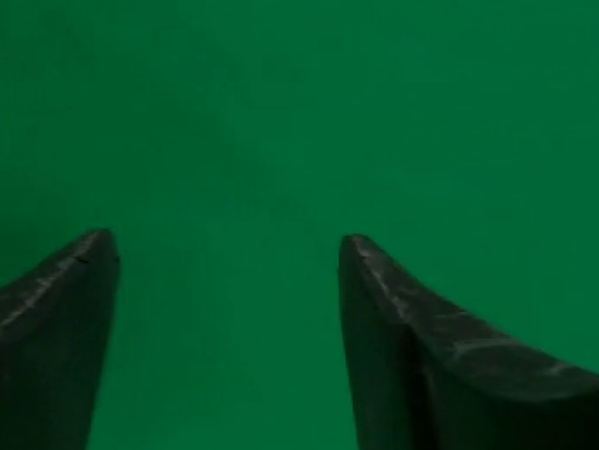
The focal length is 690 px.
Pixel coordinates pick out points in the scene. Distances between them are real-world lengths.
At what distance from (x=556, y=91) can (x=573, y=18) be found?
39mm

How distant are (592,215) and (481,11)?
114mm

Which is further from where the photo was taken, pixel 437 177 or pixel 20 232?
pixel 437 177

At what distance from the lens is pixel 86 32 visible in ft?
0.91

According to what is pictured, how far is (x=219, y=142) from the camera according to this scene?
0.29 meters

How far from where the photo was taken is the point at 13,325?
91mm

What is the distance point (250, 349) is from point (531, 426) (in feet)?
0.84

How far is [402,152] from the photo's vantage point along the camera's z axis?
318 mm

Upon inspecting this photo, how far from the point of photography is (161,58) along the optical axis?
11.27 inches

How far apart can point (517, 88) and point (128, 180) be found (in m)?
0.19

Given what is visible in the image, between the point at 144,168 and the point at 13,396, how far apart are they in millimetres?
206

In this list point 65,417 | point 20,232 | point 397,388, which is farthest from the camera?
point 20,232

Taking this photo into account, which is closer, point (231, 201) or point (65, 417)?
point (65, 417)

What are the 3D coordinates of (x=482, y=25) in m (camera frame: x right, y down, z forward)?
(0.087, -0.096, 0.328)

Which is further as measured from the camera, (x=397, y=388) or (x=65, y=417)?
(x=65, y=417)

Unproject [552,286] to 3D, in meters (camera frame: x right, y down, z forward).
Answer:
(0.121, 0.029, 0.341)

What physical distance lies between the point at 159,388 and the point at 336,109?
144mm

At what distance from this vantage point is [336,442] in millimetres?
313

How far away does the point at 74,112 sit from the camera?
277 millimetres

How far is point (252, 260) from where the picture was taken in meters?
0.30

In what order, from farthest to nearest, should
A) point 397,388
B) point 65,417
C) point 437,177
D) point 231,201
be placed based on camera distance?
point 437,177 > point 231,201 > point 65,417 > point 397,388

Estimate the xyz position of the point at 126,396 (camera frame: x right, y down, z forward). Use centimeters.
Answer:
(-7.2, 7.1, 28.7)

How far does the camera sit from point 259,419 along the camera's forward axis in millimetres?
303
